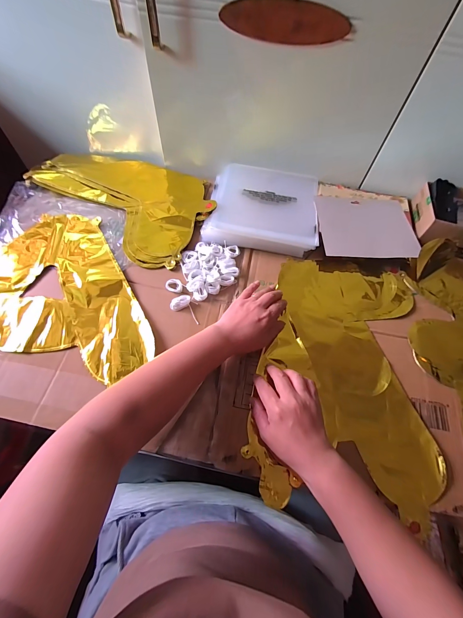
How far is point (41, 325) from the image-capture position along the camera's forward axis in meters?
0.440

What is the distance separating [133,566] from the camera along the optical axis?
37.8 centimetres

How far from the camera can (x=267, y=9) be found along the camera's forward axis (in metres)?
0.408

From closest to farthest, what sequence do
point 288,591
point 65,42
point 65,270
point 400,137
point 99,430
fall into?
point 99,430 < point 288,591 < point 65,270 < point 400,137 < point 65,42

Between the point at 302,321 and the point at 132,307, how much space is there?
0.953ft

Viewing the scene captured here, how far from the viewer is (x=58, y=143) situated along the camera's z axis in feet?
2.488

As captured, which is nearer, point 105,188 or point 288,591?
point 288,591

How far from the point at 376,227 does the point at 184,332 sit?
45.4cm

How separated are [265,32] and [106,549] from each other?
87.4 cm

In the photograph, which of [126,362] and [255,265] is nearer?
[126,362]

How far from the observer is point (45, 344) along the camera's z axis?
0.432 meters

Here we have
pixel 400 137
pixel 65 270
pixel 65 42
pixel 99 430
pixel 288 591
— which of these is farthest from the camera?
pixel 65 42

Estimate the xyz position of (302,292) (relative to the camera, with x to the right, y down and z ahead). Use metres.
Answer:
(0.131, -0.031, 0.502)

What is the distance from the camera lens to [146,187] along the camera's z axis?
0.665 m

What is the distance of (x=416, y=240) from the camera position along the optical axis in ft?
1.795

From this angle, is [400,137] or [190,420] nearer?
[190,420]

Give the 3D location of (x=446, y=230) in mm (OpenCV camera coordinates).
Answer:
(414, -151, 522)

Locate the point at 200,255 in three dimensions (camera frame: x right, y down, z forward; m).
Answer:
(-0.061, -0.104, 0.530)

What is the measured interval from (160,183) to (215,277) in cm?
35.5

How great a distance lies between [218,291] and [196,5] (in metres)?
0.441

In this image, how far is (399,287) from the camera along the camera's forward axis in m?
0.520

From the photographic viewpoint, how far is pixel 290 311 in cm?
48.4

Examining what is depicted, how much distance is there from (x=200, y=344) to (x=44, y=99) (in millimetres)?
778
